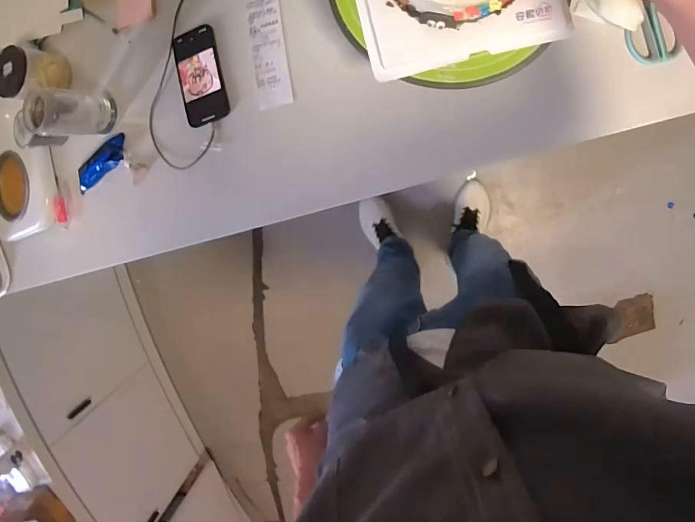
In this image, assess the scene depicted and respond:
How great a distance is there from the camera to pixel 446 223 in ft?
4.50

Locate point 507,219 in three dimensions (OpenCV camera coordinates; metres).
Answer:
(0.502, -0.126, 1.421)

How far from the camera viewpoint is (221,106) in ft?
2.17

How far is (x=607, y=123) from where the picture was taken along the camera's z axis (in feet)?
1.95

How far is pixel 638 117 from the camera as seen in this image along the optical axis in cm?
58.2

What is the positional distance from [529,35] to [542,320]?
32.7cm

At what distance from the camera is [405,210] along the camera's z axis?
1.38 metres

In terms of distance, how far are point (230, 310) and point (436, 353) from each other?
1215 mm

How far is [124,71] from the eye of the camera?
68.1 centimetres

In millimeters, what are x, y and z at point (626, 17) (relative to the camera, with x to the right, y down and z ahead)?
(382, -338, 509)

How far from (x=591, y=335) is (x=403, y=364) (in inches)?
8.38

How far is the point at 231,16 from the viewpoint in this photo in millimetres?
628

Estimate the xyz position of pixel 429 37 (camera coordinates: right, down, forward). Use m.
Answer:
(0.083, -0.241, 0.465)

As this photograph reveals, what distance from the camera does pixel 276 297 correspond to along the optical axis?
5.339 feet

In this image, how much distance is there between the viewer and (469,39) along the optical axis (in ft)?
1.50
